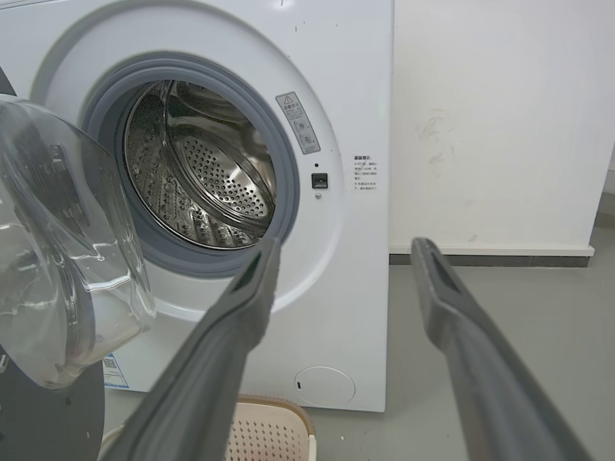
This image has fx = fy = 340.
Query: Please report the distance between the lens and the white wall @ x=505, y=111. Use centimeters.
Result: approximately 88.4cm
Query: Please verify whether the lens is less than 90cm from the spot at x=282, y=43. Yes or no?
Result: yes
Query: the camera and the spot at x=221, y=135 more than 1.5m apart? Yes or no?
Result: no
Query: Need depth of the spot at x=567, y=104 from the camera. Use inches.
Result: approximately 33.2in
